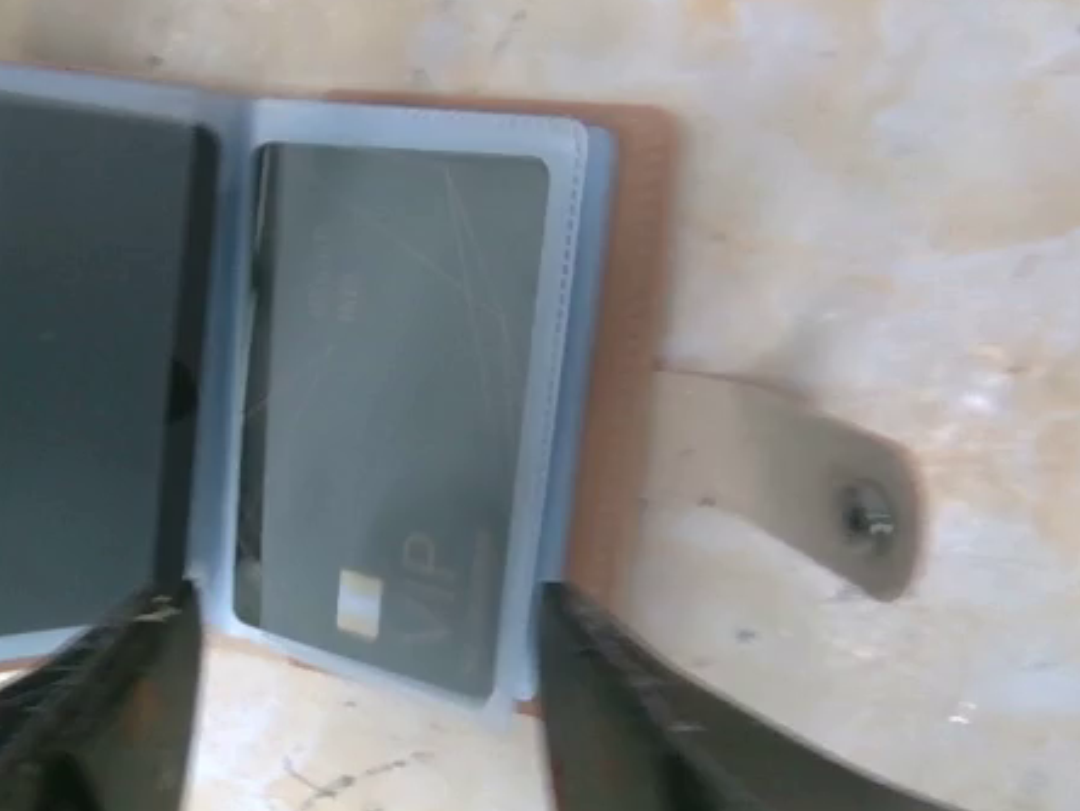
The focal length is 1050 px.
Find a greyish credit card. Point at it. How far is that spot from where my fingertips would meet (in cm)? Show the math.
Where the fingertips would meet: pixel (358, 602), depth ≈ 14.9 cm
Greyish credit card: pixel (396, 261), depth ≈ 16.6 cm
Forward = object depth − fingertip depth = 16.6 − 14.9 = 1.7 cm
Right of the fingertips ≈ 0.6 cm
Down from the fingertips ≈ -5.1 cm
Total distance = √(forward² + right² + down²) = √(1.7² + 0.6² + (-5.1)²) = 5.4 cm
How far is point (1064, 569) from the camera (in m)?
0.16
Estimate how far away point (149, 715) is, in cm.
12.5
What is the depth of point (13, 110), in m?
0.15
